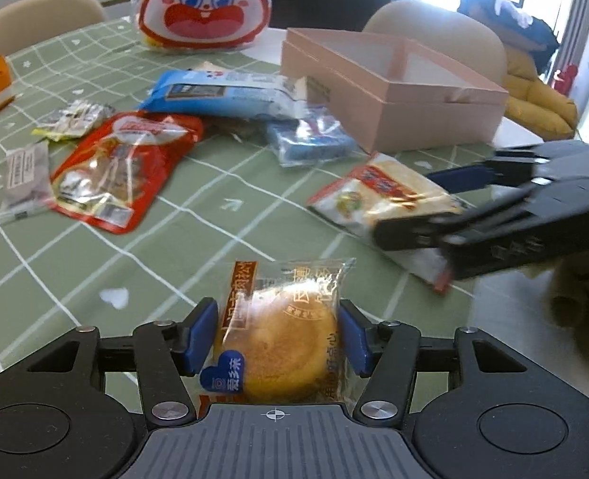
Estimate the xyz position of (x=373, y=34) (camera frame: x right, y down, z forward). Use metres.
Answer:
(0.113, -0.279, 0.422)

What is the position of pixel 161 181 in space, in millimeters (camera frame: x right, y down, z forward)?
(-94, -41, 236)

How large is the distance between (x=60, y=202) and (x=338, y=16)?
215.8 cm

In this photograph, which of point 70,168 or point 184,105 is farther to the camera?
point 184,105

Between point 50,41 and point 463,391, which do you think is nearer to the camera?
point 463,391

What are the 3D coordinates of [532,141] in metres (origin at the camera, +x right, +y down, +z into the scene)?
(0.345, -0.135, 0.411)

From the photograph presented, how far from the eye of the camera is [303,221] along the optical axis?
0.751 feet

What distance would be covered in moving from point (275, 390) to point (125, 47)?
577 mm

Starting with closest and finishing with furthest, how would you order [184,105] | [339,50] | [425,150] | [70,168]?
[70,168], [184,105], [425,150], [339,50]

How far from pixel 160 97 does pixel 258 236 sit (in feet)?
0.526

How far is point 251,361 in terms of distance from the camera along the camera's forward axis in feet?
0.393

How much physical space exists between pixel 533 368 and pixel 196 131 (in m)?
0.266

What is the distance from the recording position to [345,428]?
58 mm

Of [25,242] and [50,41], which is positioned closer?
[25,242]

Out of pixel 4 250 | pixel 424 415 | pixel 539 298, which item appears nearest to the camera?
pixel 424 415

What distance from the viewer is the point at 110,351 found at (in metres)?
0.085

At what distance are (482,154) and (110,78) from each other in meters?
0.459

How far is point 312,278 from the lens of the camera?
0.146 metres

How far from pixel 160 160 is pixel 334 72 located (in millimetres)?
181

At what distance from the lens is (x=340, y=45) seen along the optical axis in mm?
412

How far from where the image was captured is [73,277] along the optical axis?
173 millimetres

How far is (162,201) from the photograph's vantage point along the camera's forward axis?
0.227 metres

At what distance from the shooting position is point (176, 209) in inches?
8.79
